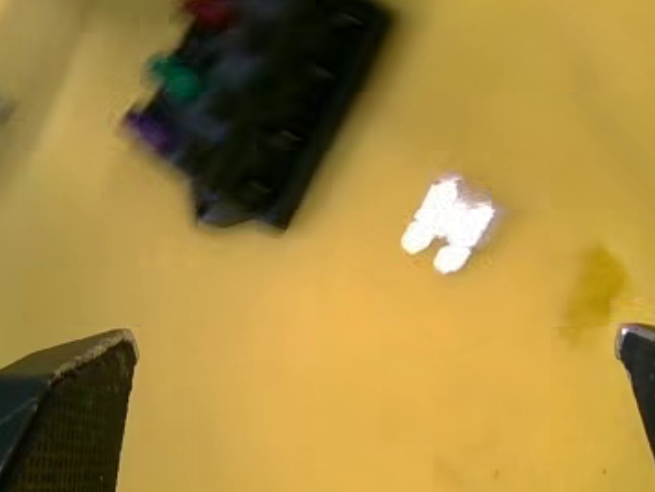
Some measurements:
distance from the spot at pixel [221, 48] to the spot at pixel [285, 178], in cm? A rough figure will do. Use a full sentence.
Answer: The distance separating the spot at pixel [221, 48] and the spot at pixel [285, 178] is roughly 4 cm.
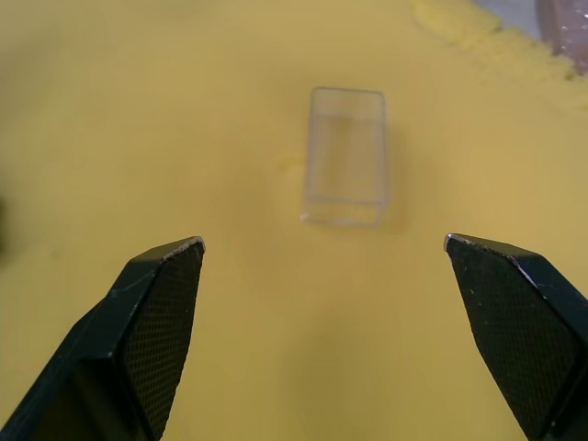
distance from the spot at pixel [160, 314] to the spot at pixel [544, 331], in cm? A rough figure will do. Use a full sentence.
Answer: The distance separating the spot at pixel [160, 314] and the spot at pixel [544, 331] is roughly 7 cm.
